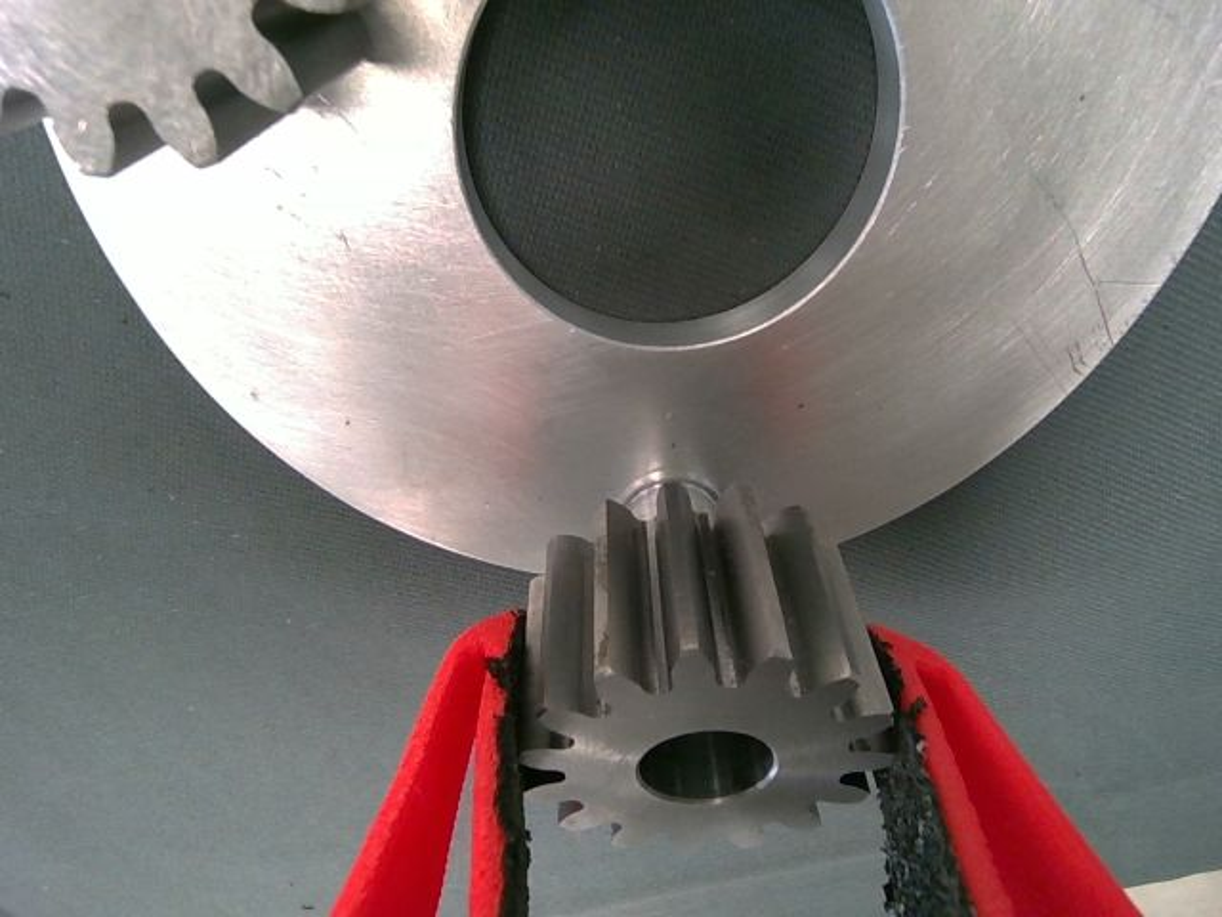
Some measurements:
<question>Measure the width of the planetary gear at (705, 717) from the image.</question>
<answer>3.7 cm</answer>
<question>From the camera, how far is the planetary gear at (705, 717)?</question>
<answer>7.5 cm</answer>
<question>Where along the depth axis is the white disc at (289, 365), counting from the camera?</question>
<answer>9.4 cm</answer>
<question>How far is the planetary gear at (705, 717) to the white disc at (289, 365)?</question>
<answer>6.7 cm</answer>
